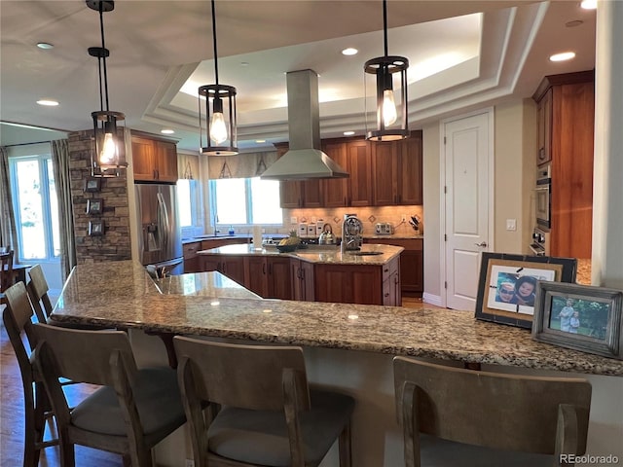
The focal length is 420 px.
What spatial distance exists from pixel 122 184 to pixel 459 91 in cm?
424

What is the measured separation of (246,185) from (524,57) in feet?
18.9

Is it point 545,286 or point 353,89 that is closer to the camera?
point 545,286

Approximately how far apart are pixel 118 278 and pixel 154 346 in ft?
2.96

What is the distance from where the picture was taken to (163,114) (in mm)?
5008

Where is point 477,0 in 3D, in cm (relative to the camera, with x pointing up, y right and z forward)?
(118, 84, 213)

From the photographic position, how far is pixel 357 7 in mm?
2135

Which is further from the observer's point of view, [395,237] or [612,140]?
[395,237]

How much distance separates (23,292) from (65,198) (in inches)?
181

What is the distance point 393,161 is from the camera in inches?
258

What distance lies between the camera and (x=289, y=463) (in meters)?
1.25

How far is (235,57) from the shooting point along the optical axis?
4.22 metres

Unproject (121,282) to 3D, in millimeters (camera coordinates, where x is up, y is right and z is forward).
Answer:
(-302, -1169, 2588)

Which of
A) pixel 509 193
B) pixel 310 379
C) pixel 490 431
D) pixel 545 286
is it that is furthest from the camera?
pixel 509 193

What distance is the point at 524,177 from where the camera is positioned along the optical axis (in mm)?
4691

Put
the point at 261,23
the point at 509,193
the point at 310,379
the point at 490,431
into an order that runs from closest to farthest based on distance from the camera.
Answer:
the point at 490,431 < the point at 310,379 < the point at 261,23 < the point at 509,193

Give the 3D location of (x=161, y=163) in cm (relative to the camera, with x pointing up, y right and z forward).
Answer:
(100, -216, 606)

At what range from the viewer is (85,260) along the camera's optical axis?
5781 mm

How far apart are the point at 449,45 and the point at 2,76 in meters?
3.86

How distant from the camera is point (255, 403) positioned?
1179 millimetres

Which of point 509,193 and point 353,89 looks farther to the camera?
point 353,89

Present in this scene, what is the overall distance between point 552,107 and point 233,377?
3.83 metres

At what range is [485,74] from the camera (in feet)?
13.4
